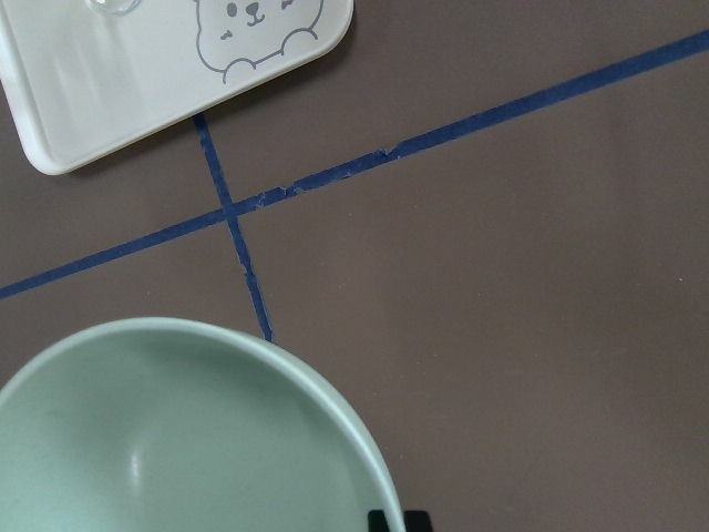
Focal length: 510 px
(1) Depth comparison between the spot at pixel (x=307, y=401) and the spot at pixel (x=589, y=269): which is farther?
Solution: the spot at pixel (x=589, y=269)
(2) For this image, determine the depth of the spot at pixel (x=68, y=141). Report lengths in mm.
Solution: Around 431 millimetres.
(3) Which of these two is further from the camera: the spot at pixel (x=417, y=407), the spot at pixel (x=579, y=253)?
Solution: Looks like the spot at pixel (x=417, y=407).
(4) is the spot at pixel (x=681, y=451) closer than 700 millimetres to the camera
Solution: Yep.
